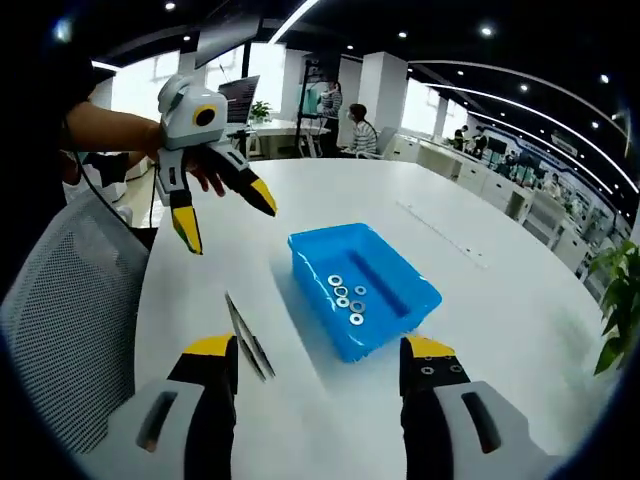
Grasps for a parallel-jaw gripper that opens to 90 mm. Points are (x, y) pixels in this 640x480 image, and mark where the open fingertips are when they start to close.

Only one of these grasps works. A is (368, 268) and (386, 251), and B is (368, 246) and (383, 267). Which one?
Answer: A

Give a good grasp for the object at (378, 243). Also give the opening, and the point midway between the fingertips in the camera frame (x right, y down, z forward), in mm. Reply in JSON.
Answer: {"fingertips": [[390, 320], [417, 344]], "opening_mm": 41, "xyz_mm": [87, 93, 198]}

